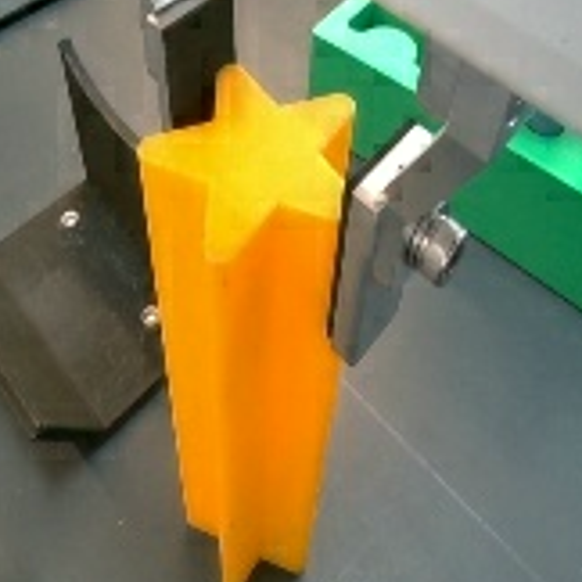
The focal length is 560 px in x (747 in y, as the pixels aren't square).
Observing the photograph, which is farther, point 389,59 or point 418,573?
point 389,59

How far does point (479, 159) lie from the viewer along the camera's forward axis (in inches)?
4.00

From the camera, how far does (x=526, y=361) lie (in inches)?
11.65

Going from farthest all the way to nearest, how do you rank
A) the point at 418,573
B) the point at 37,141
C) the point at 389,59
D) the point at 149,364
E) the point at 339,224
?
the point at 37,141, the point at 389,59, the point at 149,364, the point at 418,573, the point at 339,224

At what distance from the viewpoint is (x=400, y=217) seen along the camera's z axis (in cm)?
11.2

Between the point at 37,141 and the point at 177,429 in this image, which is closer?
the point at 177,429

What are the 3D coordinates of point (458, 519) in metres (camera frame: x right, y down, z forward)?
(0.074, 0.076, 0.249)

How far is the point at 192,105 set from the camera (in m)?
0.15

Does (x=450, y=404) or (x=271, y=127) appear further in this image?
(x=450, y=404)

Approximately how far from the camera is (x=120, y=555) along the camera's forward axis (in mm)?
229

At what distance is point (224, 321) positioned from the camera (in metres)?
0.14

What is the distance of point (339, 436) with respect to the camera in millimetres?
266

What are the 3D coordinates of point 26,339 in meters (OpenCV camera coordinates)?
(-0.129, 0.018, 0.264)

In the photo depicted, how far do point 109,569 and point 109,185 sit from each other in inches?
6.33

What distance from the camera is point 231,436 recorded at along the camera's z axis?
0.16m

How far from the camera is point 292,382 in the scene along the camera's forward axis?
0.16 meters

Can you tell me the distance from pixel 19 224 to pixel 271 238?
248 millimetres

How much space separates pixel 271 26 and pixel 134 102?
0.401 ft

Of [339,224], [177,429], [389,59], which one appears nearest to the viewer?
[339,224]

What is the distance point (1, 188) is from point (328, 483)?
0.24 metres

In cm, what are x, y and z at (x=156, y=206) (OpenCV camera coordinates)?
(-3.4, -1.6, 14.2)

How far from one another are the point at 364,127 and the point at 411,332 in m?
0.11

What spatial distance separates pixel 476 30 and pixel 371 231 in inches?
1.64
